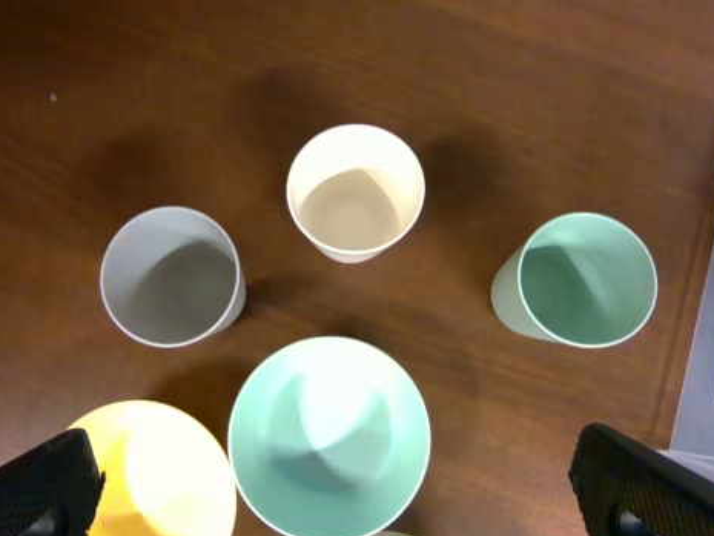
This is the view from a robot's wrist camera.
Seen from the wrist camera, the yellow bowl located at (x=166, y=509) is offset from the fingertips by 116 millimeters to the left.
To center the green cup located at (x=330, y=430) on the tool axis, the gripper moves 6 millimeters to the left and 171 millimeters down.
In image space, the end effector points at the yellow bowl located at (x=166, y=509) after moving down.
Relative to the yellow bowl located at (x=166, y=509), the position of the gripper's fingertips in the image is higher.
